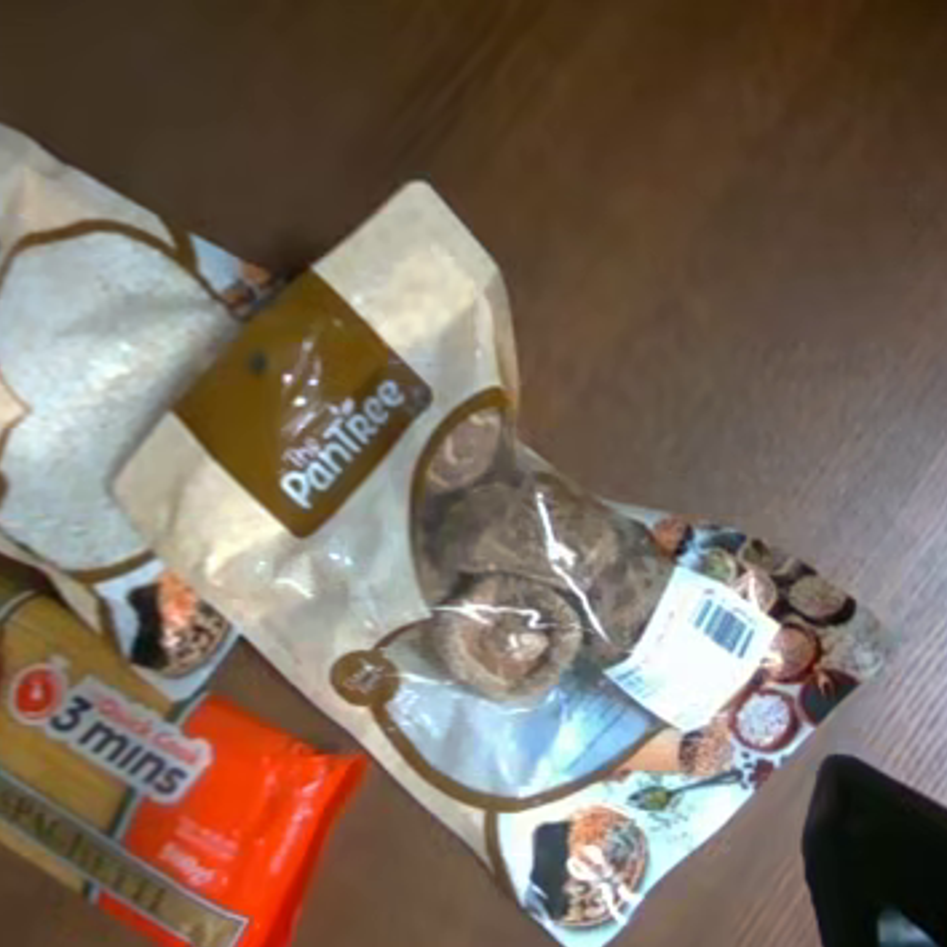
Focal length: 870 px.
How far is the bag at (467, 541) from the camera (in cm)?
28.7
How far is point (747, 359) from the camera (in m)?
0.314
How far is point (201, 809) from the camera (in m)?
0.288
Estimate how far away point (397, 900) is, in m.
0.306
